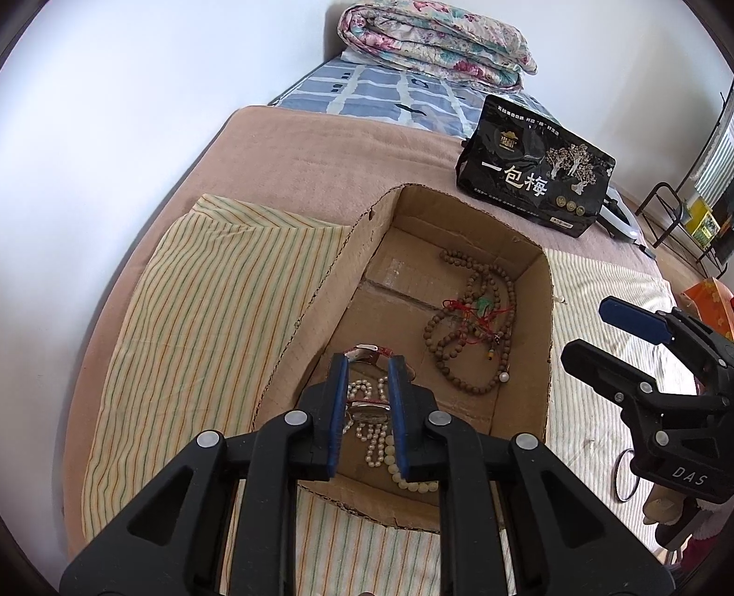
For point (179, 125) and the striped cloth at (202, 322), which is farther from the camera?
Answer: Point (179, 125)
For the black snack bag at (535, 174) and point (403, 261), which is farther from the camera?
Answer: The black snack bag at (535, 174)
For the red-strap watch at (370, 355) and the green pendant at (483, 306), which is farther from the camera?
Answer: The green pendant
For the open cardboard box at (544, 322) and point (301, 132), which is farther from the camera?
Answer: Point (301, 132)
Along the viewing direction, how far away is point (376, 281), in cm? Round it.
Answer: Approximately 26 cm
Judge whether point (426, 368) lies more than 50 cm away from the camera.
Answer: No
